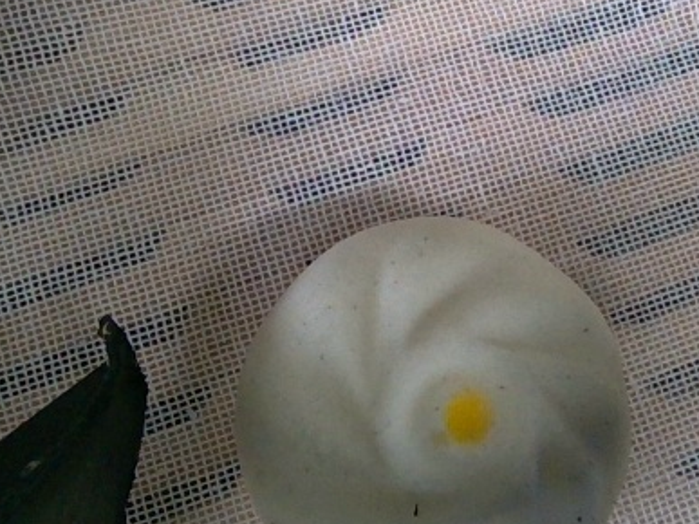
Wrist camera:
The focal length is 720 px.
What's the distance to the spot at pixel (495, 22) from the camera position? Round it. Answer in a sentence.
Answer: In this image, the depth of the spot at pixel (495, 22) is roughly 13 cm.
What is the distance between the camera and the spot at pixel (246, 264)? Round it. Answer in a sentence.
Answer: From the lens, the spot at pixel (246, 264) is about 12 cm away.
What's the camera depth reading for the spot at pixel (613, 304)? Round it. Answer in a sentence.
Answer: The range from the camera to the spot at pixel (613, 304) is 12 cm.
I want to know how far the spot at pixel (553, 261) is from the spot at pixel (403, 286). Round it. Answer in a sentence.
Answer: The distance from the spot at pixel (553, 261) to the spot at pixel (403, 286) is 4 cm.
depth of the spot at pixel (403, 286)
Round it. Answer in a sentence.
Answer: The range from the camera to the spot at pixel (403, 286) is 9 cm.
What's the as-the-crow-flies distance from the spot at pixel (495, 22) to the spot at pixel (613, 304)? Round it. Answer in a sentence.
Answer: In the real scene, the spot at pixel (495, 22) and the spot at pixel (613, 304) are separated by 6 cm, point to point.
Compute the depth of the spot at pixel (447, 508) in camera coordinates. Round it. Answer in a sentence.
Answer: The distance from the camera to the spot at pixel (447, 508) is 9 cm.
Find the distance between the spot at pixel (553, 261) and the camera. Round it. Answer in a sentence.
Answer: The spot at pixel (553, 261) lies at roughly 13 cm from the camera.
